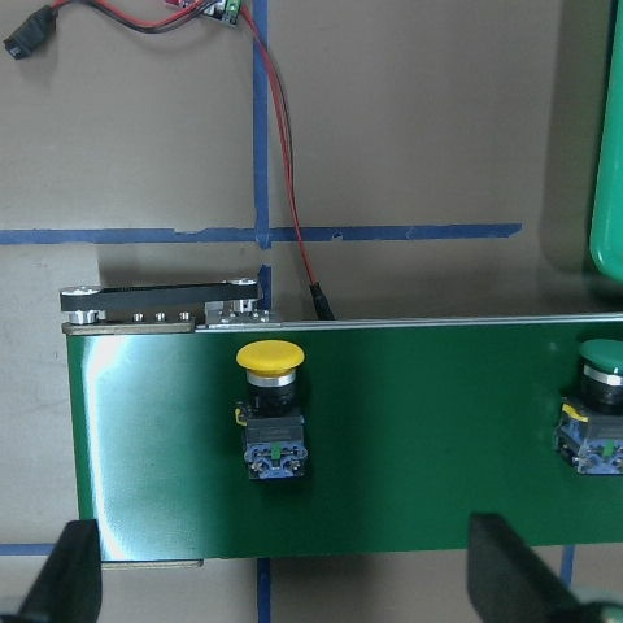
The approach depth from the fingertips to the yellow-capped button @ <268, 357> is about 20 cm.
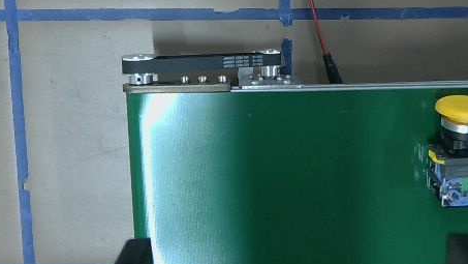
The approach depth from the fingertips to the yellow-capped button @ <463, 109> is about 19 cm.
